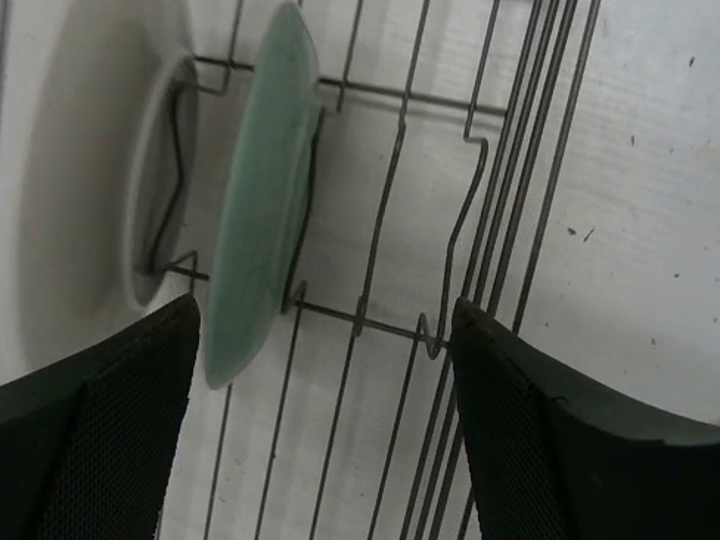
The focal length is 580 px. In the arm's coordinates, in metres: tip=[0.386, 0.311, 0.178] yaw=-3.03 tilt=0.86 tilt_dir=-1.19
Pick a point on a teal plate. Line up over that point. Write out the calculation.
Teal plate: pixel (255, 201)
Spot straight below the gripper: (423, 262)
Offset right in the picture ~ -0.031 m
Offset up in the picture ~ 0.029 m
Picture right, in the arm's axes = (cos(yaw), sin(yaw)) = (cos(-3.03), sin(-3.03)) = (-0.994, -0.111)
Picture up, in the arm's axes = (-sin(yaw), cos(yaw)) = (0.111, -0.994)
Move = offset right * picture right + offset up * picture up = -0.031 * (-0.994, -0.111) + 0.029 * (0.111, -0.994) = (0.034, -0.025) m
New position = tip + move = (0.386, 0.311) + (0.034, -0.025) = (0.420, 0.286) m
Length of the move = sqrt(0.034**2 + (-0.025)**2) = 0.042 m
Lined up to begin with (within 0.02 m)? 0.042 >= 0.02, so no
